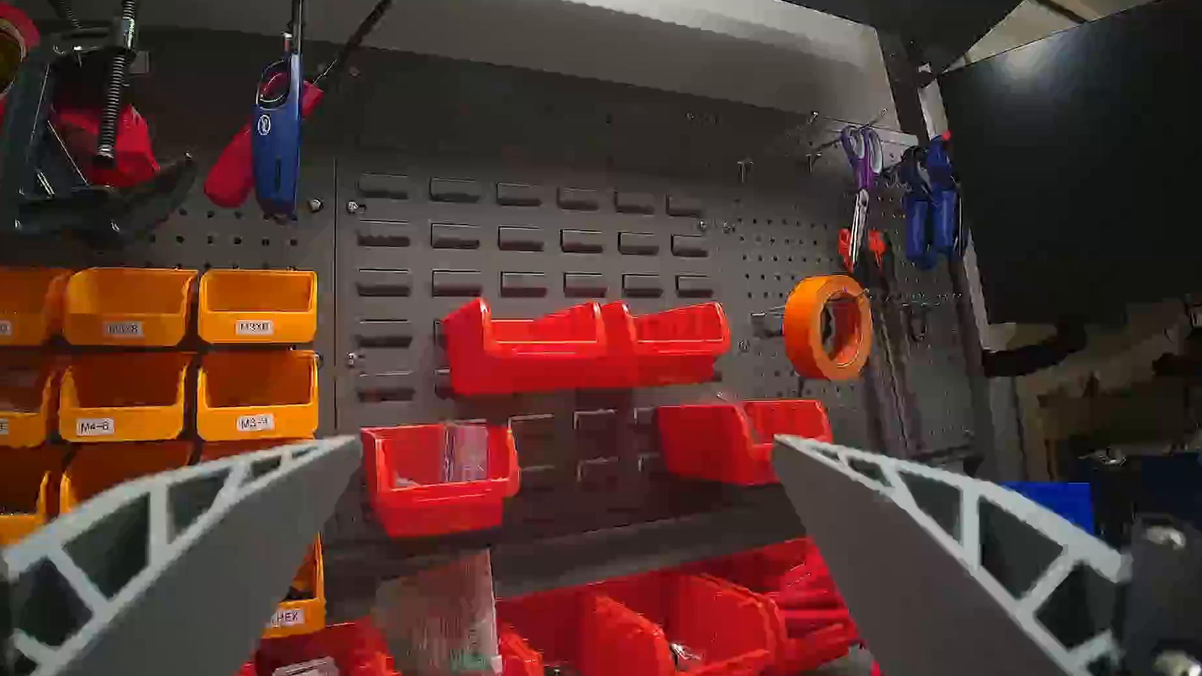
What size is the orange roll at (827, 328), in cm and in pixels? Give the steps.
Real size: about 11.3 cm
Endpoints: (827, 275), (827, 379)
Size in the image = 379 - 275 = 104 px
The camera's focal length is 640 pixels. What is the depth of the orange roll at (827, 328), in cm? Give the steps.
Depth = focal length * real size / size in the image = 640 * 11.3 / 104 = 69.5 cm
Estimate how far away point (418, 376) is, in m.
0.619
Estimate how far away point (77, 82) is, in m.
0.451
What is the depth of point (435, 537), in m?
0.593
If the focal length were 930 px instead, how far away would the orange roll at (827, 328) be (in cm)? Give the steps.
Depth = focal length * real size / size in the image = 930 * 11.3 / 104 = 101.0 cm
